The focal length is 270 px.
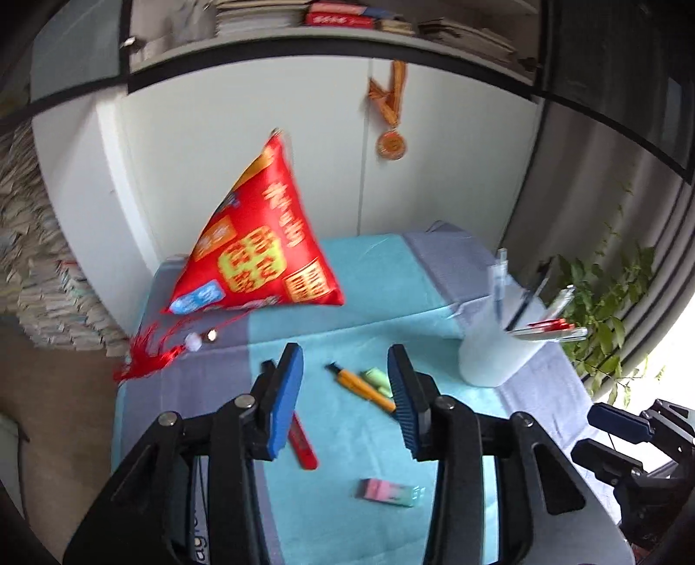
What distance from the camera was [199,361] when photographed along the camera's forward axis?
0.255m

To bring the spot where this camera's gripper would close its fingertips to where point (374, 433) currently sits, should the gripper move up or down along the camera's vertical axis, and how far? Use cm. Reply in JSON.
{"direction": "down", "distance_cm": 10.4}

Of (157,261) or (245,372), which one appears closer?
(245,372)

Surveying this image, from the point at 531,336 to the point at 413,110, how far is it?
508 mm

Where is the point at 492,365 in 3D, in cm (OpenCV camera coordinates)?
(14.0, 8.0, 22.3)

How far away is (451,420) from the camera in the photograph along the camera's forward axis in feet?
0.214

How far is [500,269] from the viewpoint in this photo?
19.3 centimetres

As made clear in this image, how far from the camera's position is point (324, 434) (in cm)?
21.5

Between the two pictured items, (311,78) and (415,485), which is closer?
(415,485)

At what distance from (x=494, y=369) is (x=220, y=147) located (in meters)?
0.575

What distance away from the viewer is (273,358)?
26.9 cm

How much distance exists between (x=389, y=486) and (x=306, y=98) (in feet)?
1.934

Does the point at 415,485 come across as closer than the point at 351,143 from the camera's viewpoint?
Yes

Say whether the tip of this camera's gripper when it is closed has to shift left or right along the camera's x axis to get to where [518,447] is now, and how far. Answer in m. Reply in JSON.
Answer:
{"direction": "right", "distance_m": 0.047}

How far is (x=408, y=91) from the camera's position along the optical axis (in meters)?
0.444

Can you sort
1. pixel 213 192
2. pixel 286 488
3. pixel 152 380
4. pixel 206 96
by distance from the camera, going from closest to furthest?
1. pixel 286 488
2. pixel 152 380
3. pixel 206 96
4. pixel 213 192

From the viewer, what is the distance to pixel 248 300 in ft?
0.880

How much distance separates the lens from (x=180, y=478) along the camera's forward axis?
4.5cm

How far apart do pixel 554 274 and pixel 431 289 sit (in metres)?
0.606

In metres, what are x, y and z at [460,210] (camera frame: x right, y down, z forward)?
(0.321, -0.210, 0.700)

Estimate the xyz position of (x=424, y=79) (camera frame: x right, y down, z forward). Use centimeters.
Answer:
(16.1, -43.4, 42.7)

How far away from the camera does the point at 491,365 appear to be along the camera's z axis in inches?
8.82

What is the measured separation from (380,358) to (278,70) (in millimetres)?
510

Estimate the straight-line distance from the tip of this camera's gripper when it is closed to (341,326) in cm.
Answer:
17.6

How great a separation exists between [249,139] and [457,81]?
18.61 inches

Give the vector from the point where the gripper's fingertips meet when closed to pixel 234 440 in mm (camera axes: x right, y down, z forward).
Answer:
(-30, 7, -73)

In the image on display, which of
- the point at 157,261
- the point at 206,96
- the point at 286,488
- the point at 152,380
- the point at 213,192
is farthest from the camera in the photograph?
the point at 157,261
